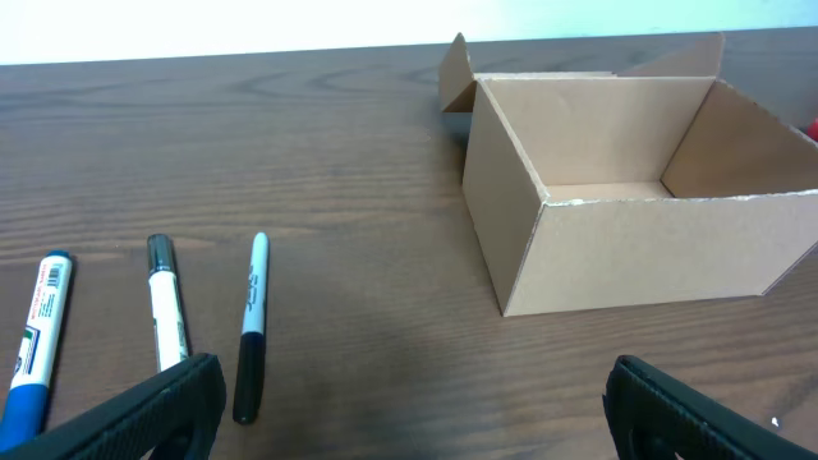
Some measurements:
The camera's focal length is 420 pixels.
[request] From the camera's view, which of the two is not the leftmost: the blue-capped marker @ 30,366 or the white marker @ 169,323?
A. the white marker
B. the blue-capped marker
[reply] A.
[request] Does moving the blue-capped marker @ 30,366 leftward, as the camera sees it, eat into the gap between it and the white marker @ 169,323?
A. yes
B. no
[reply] B.
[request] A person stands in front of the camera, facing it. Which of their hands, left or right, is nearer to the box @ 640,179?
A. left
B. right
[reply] A.
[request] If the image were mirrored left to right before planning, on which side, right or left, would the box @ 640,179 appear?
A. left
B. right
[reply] A.
